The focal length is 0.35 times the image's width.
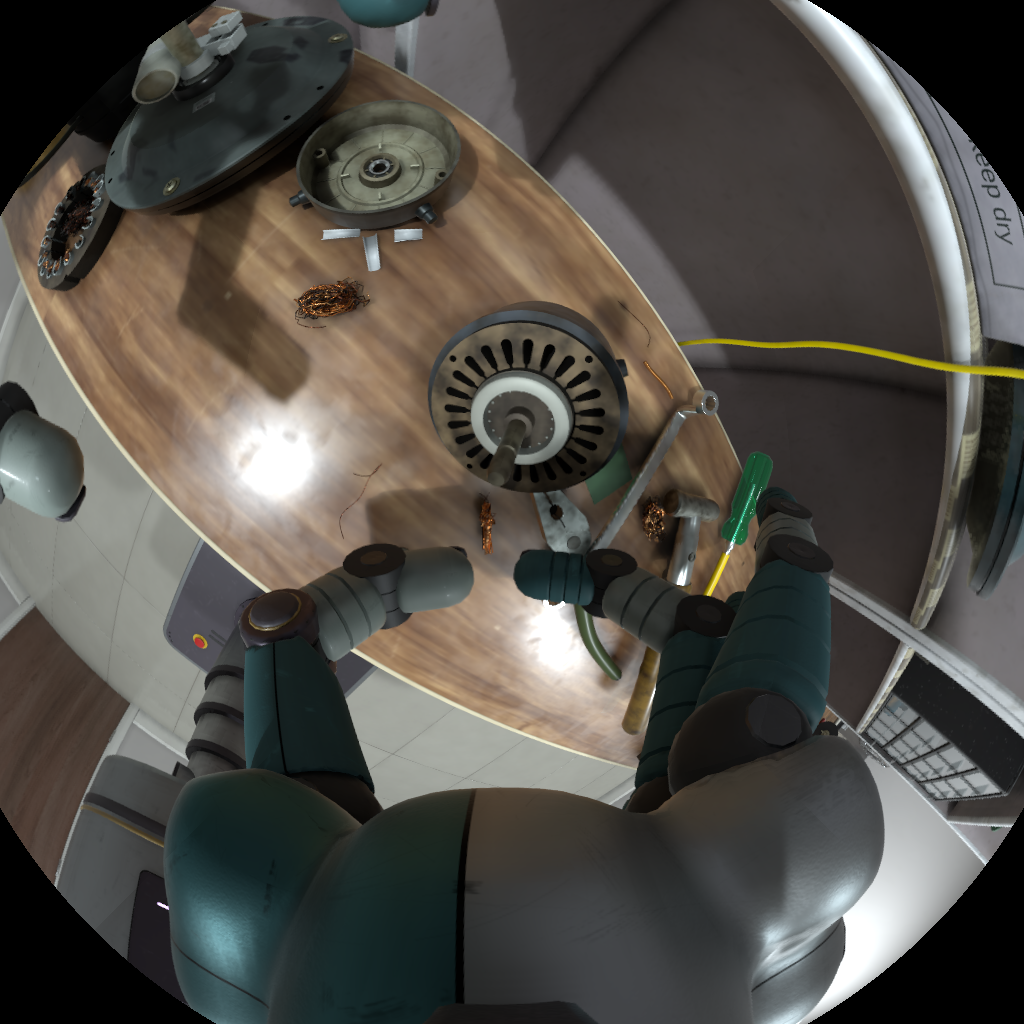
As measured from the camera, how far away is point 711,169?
27.5cm

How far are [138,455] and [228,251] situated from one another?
0.151m

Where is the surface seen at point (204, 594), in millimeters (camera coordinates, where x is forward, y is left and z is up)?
(610, 732, -196)

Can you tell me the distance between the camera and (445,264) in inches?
6.79

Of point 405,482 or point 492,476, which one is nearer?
point 492,476

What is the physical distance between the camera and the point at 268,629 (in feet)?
0.340

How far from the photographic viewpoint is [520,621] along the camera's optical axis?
0.880 ft

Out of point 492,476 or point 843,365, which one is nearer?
point 492,476

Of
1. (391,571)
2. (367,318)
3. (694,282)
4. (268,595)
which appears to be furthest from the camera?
(694,282)

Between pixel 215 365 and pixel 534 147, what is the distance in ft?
2.166

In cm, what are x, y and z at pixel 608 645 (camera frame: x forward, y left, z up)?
(30.5, -8.9, -12.3)

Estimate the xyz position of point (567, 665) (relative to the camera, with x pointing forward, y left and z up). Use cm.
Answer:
(30.0, -5.0, -13.9)

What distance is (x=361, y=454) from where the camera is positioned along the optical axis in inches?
7.81

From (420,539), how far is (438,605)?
73mm

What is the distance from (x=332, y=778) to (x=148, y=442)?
249 mm

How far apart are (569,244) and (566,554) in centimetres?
19.5

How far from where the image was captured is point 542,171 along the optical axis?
0.504 metres

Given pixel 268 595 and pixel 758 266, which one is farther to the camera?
pixel 758 266

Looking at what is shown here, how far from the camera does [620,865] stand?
23mm

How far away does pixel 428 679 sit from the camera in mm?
266

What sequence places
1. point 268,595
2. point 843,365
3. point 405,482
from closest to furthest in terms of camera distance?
1. point 268,595
2. point 405,482
3. point 843,365

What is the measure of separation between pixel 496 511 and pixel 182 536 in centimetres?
117.6

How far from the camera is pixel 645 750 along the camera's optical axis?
8.3 cm
